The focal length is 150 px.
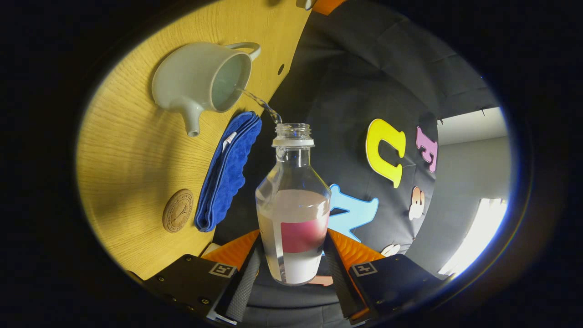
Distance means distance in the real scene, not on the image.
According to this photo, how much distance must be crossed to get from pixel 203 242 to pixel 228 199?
0.674 ft

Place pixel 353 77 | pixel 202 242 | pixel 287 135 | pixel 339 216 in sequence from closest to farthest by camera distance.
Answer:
pixel 287 135, pixel 202 242, pixel 339 216, pixel 353 77

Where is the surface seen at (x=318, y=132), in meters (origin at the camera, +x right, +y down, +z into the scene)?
(0.085, -0.132, 0.456)

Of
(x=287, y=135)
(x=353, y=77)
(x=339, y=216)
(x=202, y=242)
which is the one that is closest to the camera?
(x=287, y=135)

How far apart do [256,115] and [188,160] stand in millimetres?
189

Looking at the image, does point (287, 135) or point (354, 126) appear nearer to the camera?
point (287, 135)

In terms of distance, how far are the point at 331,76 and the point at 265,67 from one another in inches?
15.27

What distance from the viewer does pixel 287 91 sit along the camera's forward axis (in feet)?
1.53

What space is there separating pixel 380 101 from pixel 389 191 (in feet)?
1.53

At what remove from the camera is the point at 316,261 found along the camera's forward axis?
0.10m

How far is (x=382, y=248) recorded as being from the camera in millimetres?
505

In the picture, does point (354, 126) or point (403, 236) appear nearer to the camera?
point (354, 126)

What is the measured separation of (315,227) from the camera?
0.08 m

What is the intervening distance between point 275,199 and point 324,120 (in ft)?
1.48

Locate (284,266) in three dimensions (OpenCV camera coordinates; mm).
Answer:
(-6, 89, 90)

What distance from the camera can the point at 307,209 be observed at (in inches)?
3.12

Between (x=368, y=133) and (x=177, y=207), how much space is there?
601 mm

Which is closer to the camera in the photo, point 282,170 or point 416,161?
point 282,170

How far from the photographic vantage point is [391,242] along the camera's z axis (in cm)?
52.3

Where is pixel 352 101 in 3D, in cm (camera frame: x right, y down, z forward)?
(24.5, -30.4, 49.2)

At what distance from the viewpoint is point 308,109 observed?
0.46m

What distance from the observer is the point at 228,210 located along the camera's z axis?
0.40m

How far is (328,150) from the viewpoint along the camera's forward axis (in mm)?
455
